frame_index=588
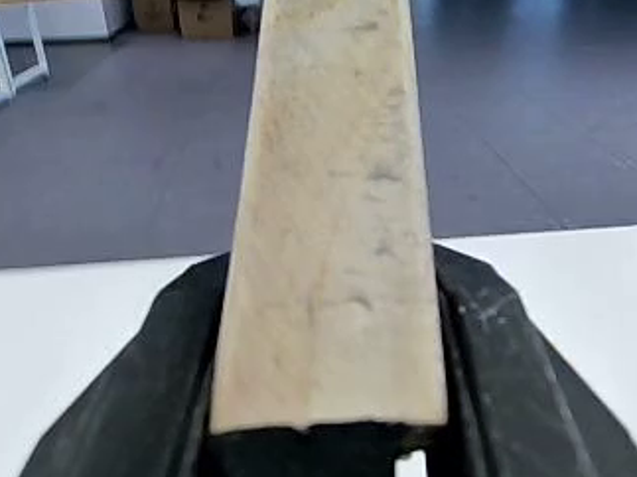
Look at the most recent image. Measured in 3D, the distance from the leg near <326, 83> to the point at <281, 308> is 32 millimetres.
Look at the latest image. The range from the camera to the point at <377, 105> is 76 millimetres.
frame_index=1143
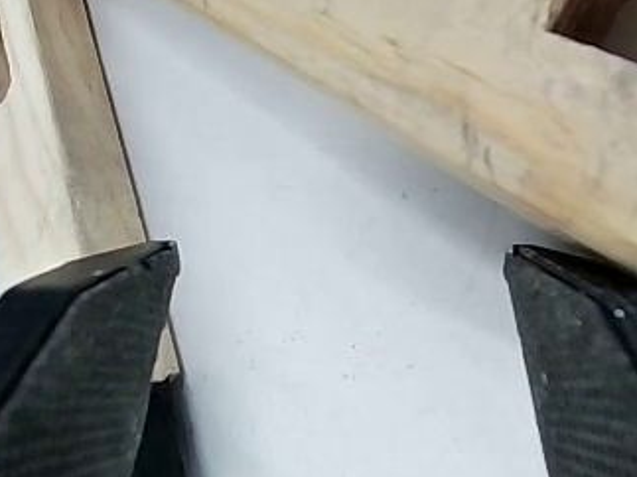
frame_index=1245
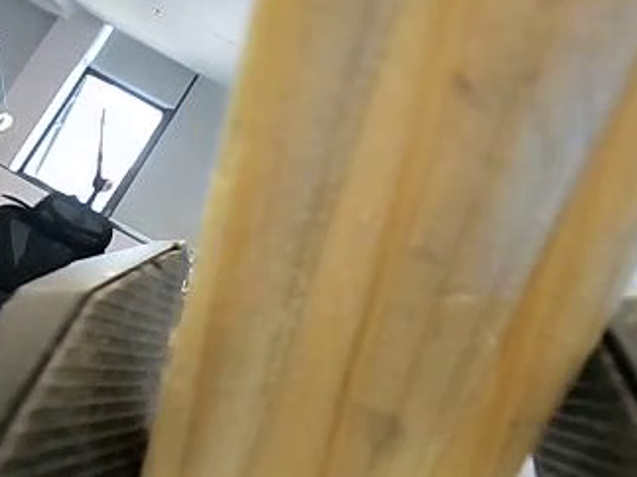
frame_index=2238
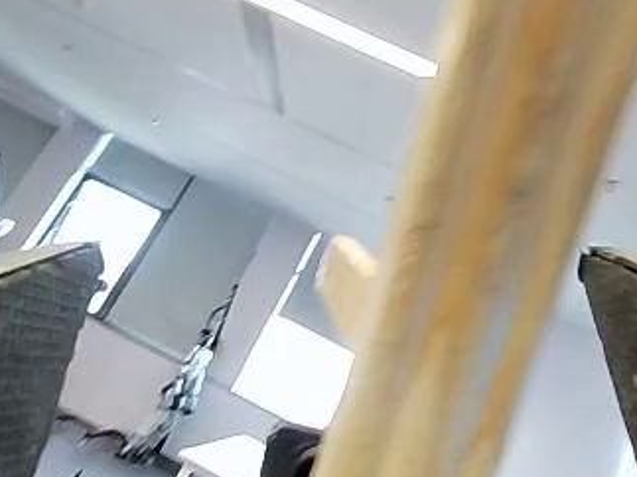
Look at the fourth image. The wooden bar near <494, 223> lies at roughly 114 millimetres from the camera.
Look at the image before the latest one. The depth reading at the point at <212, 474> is 72 millimetres.
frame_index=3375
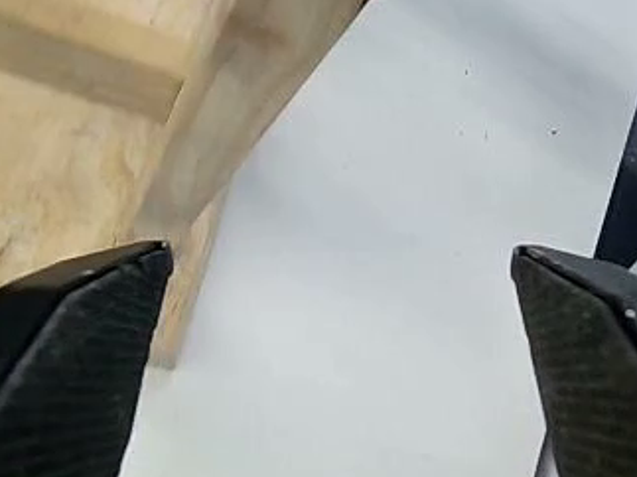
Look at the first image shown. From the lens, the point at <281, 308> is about 62 millimetres away.
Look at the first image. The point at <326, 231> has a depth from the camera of 66 millimetres.
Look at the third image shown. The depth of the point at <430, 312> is 64 millimetres.
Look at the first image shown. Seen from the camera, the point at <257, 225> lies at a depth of 68 millimetres.
